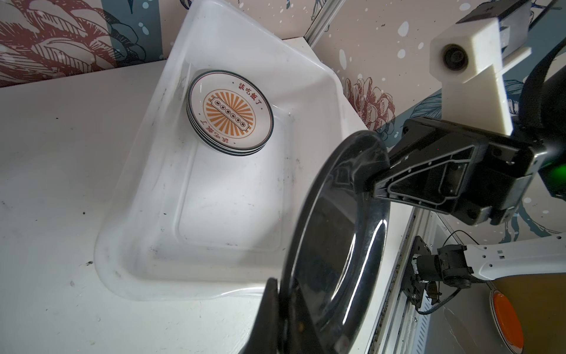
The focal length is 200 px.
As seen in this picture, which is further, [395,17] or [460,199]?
[395,17]

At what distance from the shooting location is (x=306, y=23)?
708mm

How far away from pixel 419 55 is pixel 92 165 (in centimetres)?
82.2

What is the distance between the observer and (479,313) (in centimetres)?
66.7

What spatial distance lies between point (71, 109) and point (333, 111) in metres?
0.45

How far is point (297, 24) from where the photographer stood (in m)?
0.68

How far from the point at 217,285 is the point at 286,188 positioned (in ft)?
0.91

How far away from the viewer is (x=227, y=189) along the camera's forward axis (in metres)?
0.38

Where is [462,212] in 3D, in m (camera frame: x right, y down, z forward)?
(0.156, 0.032, 0.171)

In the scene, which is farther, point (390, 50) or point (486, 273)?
point (390, 50)

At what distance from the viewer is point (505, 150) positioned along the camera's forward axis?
0.14 m

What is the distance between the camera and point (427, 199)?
0.17 m

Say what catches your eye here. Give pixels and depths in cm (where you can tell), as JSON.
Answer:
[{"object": "black plate", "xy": [337, 245]}, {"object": "sunburst plate", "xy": [229, 115], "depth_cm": 41.6}, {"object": "plastic bin", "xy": [122, 233], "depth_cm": 17.1}]

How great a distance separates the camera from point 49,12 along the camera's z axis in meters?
0.26

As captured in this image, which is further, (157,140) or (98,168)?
(98,168)

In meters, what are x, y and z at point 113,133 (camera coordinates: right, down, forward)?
(-0.271, -0.059, 0.320)

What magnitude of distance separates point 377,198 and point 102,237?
0.754 ft

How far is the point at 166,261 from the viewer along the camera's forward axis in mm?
293
